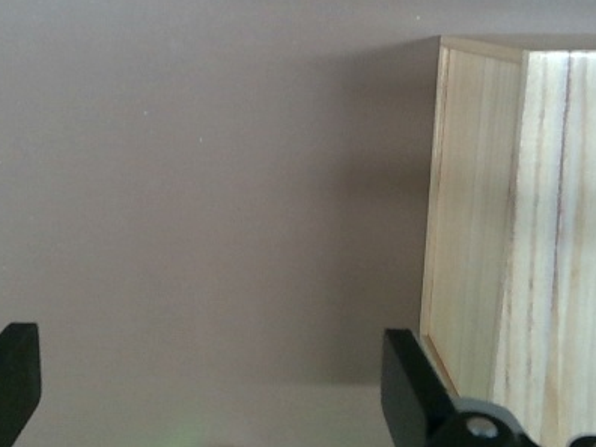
How far are the pincers' tips from the block at <572, 301>? No need to be exact. Don't use digits.
thirty-seven centimetres

